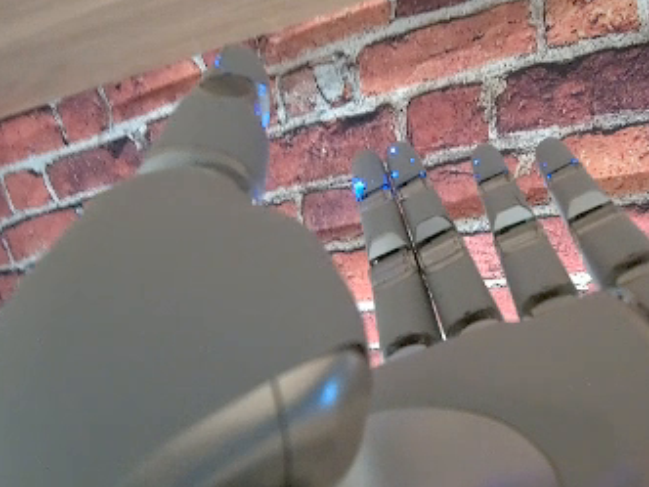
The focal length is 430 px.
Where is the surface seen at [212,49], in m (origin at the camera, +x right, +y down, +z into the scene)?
(-0.134, -0.224, 0.580)

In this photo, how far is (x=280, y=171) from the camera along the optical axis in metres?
0.537

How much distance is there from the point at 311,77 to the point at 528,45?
241 millimetres

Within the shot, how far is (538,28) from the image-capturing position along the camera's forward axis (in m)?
0.382

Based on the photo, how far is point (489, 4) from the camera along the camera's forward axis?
0.411 m

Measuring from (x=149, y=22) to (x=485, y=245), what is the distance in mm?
394

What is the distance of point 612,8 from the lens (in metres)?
0.352

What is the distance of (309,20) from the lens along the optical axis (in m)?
0.513

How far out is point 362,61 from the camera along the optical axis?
1.556 feet

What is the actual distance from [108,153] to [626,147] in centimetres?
70.6

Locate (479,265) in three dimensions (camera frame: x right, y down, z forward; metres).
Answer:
(0.157, 0.020, 0.416)

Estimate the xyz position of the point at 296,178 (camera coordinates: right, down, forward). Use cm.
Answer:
(-2.8, -7.0, 52.6)

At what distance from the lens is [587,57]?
36.0cm

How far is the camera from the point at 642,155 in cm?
34.0

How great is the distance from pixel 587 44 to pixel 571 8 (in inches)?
1.42

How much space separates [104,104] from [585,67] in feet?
2.163

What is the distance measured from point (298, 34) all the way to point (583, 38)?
318 millimetres

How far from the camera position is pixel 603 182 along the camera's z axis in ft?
1.161
